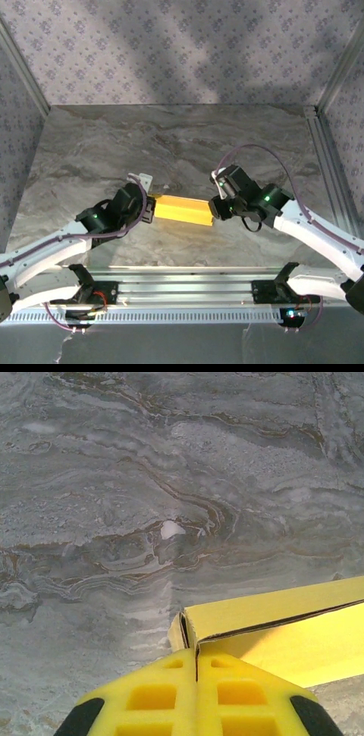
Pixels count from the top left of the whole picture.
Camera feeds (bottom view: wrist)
the paper box at (308,629) to the surface at (173,512) straight line ... 19.1 centimetres
deeper object, the paper box at (308,629) vs the surface at (194,397) ... the surface at (194,397)
distant one of the surface at (99,611), the surface at (173,512) ... the surface at (173,512)
